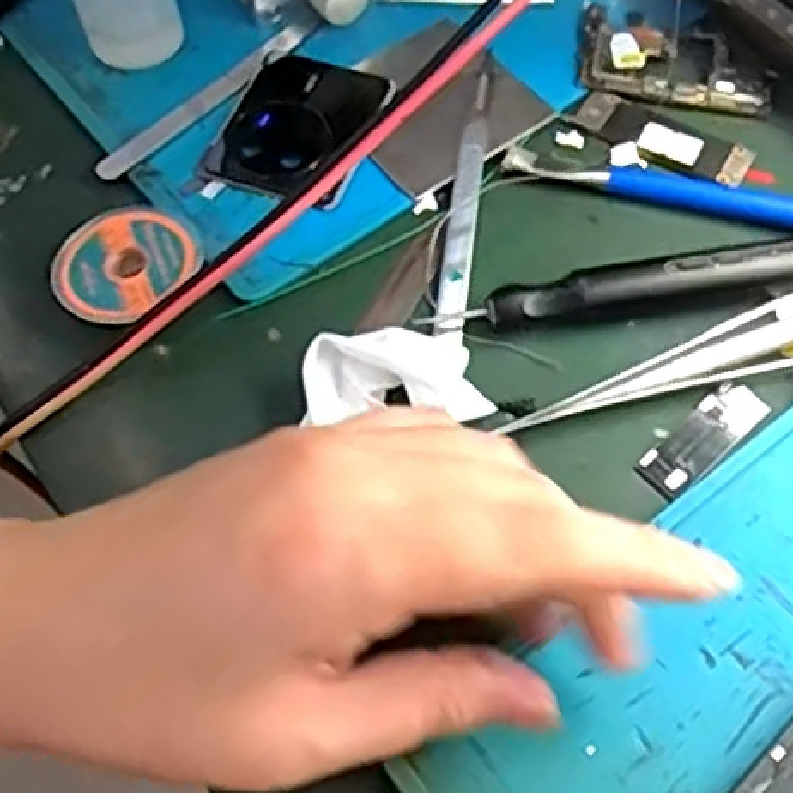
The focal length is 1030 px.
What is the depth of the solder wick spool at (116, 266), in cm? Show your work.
Endpoints: (64, 309), (178, 219)
True size ≈ 4.6 cm
Size in pixels = √((178 − 64)² + (309 − 219)²) = 145 px
Distance from the camera = focal length × true size ÷ size in pixels = 1030 × 4.6 ÷ 145 = 32.7 cm
